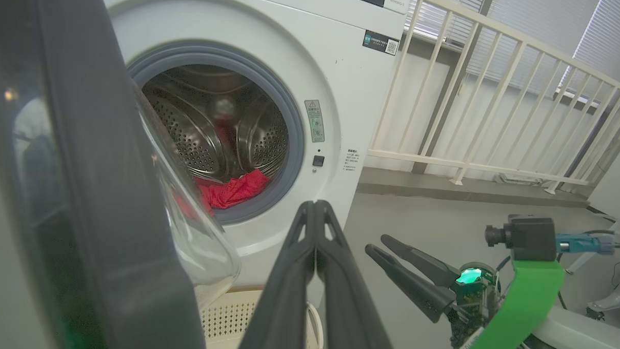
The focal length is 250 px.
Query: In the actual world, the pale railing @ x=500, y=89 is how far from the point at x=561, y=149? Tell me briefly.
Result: Taking depth into account, the pale railing @ x=500, y=89 and the point at x=561, y=149 are 0.947 meters apart.
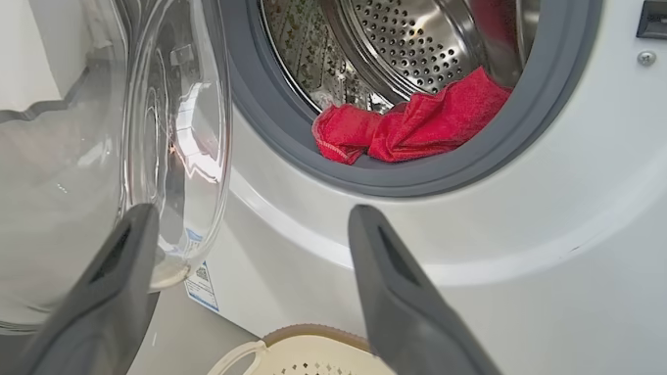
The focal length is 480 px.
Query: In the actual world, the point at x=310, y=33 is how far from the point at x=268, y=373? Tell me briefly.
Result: Taking depth into account, the point at x=310, y=33 and the point at x=268, y=373 are 0.492 meters apart.
